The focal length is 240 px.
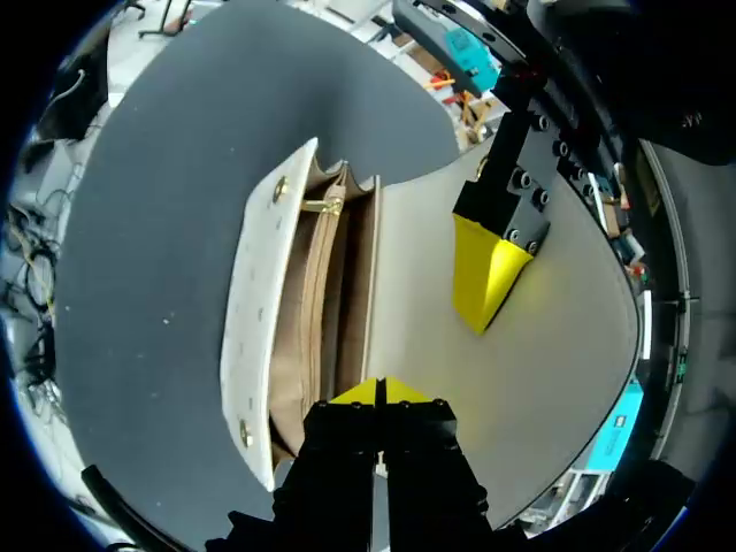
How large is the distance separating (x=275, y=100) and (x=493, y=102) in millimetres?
3488

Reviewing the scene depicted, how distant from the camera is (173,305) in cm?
16.2

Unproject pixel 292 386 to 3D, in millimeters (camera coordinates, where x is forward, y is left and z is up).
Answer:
(128, 52, -60)

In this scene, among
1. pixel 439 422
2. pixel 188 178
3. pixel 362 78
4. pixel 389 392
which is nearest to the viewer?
pixel 439 422

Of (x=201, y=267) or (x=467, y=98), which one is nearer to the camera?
(x=201, y=267)

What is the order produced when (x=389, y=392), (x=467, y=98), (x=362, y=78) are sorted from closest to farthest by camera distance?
(x=389, y=392), (x=362, y=78), (x=467, y=98)

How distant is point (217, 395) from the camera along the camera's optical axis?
7.25 inches

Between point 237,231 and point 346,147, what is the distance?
0.668 feet

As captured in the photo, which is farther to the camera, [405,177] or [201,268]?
[405,177]

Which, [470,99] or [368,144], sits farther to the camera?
[470,99]

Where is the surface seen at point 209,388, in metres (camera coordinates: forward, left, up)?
(0.179, 0.167, -0.100)

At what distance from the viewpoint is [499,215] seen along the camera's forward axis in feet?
0.22

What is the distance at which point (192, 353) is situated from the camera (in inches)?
6.78

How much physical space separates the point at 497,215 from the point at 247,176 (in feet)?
0.83

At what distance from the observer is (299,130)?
0.854ft

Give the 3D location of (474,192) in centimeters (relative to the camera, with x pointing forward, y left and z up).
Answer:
(7.4, -3.1, 3.1)

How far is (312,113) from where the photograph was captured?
0.892 ft

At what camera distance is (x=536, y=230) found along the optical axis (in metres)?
0.07

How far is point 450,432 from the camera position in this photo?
0.07 m

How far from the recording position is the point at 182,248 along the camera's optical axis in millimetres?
171

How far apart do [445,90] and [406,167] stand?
114.3 centimetres

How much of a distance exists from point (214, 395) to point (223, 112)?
0.31 meters

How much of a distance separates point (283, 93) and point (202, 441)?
0.43 m
